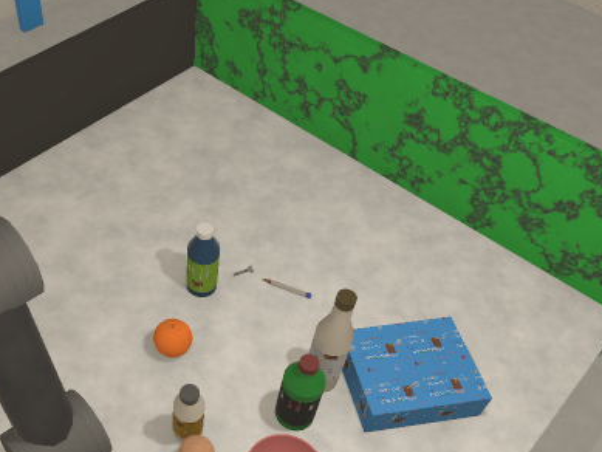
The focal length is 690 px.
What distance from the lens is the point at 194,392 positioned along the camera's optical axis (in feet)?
3.291

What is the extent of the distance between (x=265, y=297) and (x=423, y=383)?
0.325 m

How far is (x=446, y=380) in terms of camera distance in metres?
1.164

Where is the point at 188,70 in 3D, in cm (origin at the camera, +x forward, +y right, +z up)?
(176.7, -29.2, 39.9)

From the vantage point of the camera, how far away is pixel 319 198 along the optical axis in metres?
1.507

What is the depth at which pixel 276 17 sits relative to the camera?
1535 millimetres

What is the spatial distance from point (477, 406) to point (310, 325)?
309 mm

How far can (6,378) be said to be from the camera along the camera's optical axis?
78.3 centimetres

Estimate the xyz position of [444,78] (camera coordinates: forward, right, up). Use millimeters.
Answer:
(1371, 262, 274)

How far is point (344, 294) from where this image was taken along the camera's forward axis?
1035 mm

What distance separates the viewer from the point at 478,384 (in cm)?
116.8

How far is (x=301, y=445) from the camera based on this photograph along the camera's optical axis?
3.488 ft
